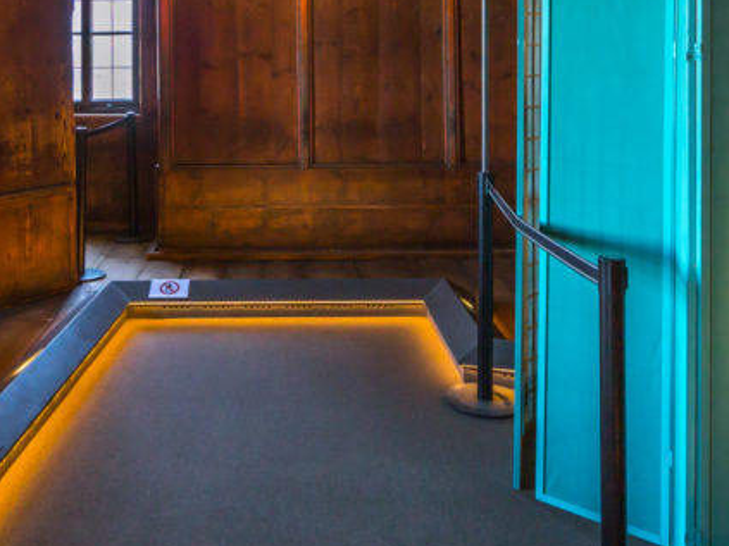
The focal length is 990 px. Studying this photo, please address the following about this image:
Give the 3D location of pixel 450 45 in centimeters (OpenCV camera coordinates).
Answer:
(67, -180, 783)

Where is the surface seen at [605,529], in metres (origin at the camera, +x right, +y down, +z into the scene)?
(0.54, 0.58, 2.31)

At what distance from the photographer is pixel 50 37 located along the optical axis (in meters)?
6.08

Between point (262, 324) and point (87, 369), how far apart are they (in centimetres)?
122

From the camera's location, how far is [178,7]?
7663 millimetres

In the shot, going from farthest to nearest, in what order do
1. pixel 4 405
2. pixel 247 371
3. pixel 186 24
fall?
pixel 186 24 > pixel 247 371 > pixel 4 405

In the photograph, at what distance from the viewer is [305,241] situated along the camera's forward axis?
7.88m

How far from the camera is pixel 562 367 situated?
9.39ft

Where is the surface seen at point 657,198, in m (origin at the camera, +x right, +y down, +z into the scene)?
(0.71, -0.18, 2.48)

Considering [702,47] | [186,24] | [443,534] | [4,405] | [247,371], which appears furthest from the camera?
[186,24]

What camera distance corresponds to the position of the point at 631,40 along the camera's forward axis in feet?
8.28

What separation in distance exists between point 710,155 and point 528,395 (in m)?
1.13

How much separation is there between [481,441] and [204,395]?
120cm

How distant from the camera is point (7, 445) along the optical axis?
3.32 metres

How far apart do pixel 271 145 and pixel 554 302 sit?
5.26 meters

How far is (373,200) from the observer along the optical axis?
7.89m

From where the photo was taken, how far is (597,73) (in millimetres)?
2608

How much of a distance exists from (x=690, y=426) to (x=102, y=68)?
320 inches

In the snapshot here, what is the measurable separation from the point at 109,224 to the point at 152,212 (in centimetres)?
44

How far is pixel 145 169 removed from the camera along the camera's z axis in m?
9.23

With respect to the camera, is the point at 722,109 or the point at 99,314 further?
the point at 99,314

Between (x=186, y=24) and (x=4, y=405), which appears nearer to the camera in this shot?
(x=4, y=405)
